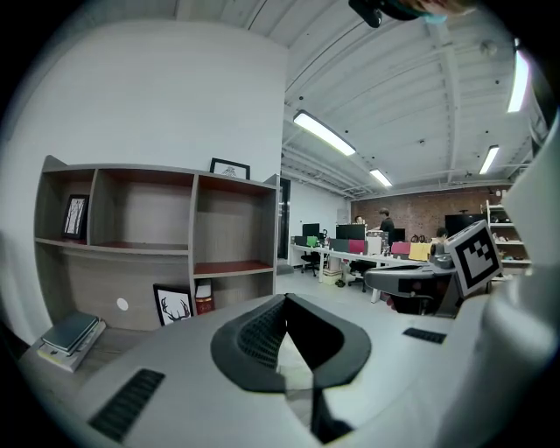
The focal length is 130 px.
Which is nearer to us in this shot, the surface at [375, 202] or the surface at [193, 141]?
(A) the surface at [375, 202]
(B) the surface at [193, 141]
(B) the surface at [193, 141]
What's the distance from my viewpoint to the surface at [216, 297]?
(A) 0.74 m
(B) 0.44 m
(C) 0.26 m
(B) 0.44 m
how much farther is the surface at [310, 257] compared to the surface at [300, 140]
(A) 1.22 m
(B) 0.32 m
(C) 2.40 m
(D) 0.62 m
(A) 1.22 m
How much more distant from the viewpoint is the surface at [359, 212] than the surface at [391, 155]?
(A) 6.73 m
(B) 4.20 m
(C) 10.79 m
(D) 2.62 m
(D) 2.62 m
